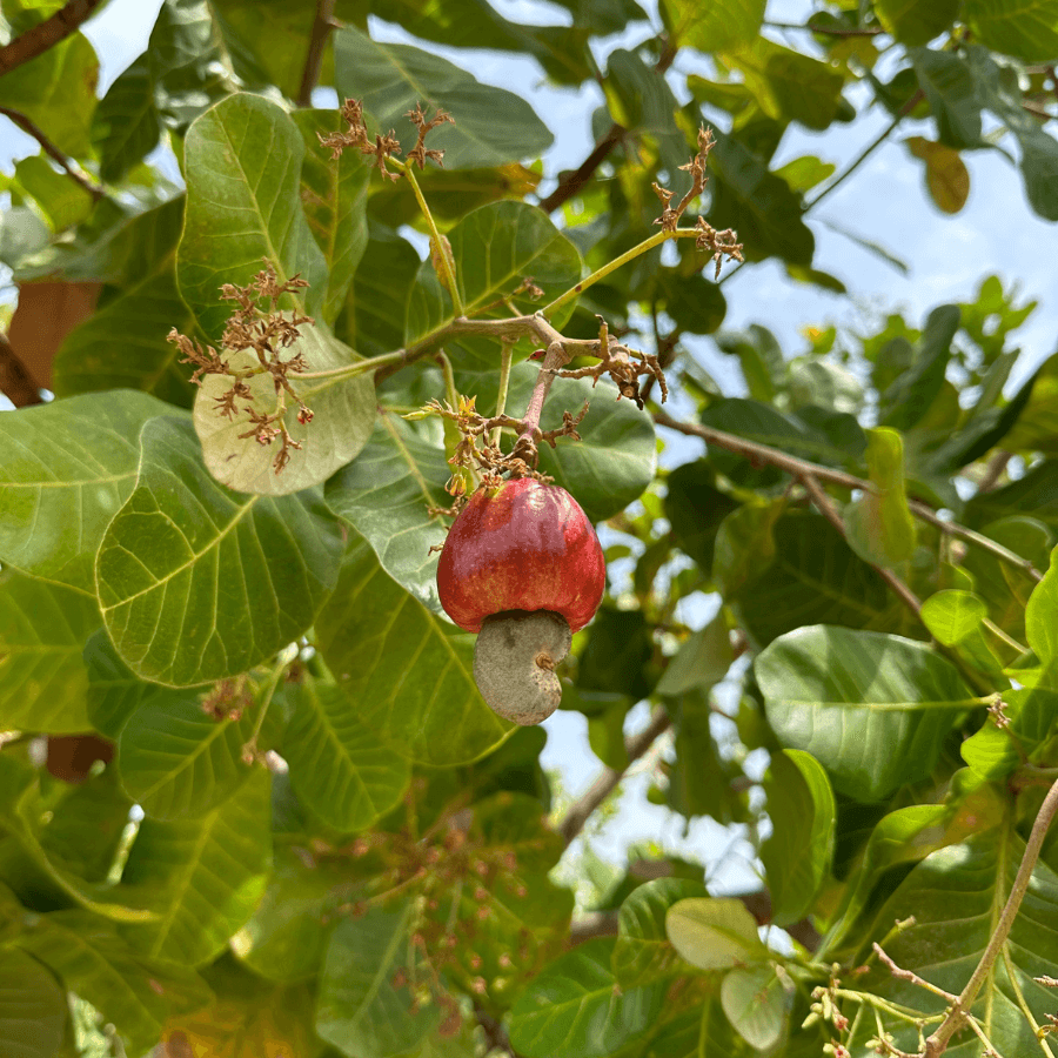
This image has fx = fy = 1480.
In this picture, how far from the camera is the branch near (837, 479)? Roughly is fine.
About 84 centimetres.
How wide is the dried flower cluster near (267, 347), for grasping purposes? Roughly is fine.
About 4 centimetres.
The red cashew apple near (522, 590): how wide? Roughly is fine.
About 6 centimetres.
Estimate, in the real 3D scene, the distance from the red cashew apple near (522, 590) to the dried flower cluster near (267, 347). Roughly is fine.
About 13 centimetres.
How long is the red cashew apple near (522, 590) physically? Roughly is fine.
About 8 centimetres.
Let me know the depth of the dried flower cluster near (267, 347). Roughly is fine.
About 52 centimetres.
Before I go further, how long is the dried flower cluster near (267, 347)? Roughly is fine.
About 8 centimetres.
